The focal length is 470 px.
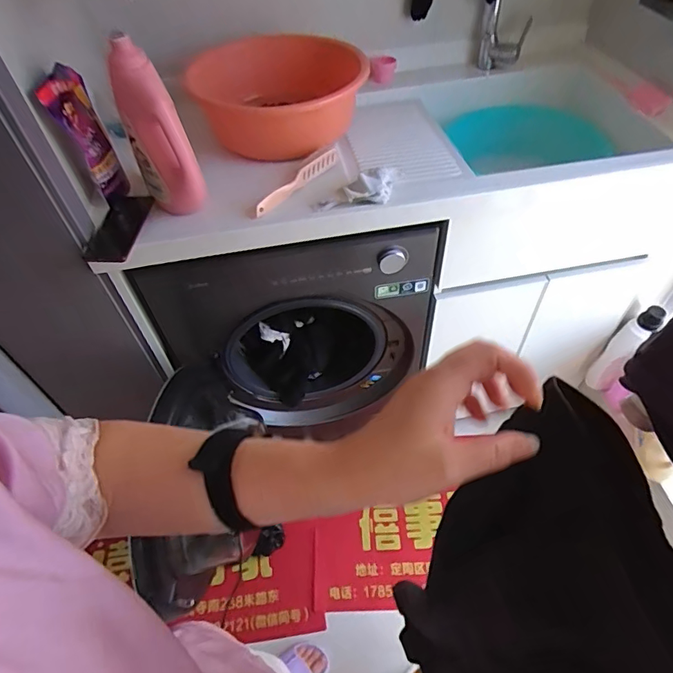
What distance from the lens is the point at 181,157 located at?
76.0 cm

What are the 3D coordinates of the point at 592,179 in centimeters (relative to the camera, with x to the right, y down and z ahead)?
(48.3, -29.6, 88.4)

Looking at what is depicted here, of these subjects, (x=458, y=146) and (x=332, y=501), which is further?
(x=458, y=146)

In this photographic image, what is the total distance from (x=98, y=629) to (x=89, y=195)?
0.72 m

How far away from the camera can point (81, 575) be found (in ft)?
0.86

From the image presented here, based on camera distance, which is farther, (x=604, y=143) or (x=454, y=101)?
(x=454, y=101)

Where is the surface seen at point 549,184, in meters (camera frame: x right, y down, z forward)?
(0.400, -0.285, 0.881)

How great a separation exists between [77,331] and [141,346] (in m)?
0.12

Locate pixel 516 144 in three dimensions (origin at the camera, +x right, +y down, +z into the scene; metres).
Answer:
(0.431, -0.459, 1.123)

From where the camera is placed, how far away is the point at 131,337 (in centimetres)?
92.3

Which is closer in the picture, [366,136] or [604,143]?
[604,143]

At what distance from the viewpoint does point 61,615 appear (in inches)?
9.47

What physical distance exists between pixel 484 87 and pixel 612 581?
119.1 centimetres

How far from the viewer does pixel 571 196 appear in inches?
35.99

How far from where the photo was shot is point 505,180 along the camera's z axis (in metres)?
0.88

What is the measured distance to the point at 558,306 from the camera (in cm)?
114.9

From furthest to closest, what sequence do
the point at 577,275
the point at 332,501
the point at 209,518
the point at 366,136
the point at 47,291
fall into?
the point at 366,136 > the point at 577,275 > the point at 47,291 > the point at 209,518 > the point at 332,501

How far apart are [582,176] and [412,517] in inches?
38.15

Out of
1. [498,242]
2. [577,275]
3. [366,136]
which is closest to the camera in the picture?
[498,242]

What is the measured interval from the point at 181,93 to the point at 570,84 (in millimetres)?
956

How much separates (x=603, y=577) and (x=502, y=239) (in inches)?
30.57

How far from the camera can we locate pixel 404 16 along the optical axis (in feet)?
3.84

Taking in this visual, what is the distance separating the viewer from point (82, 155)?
74.7cm
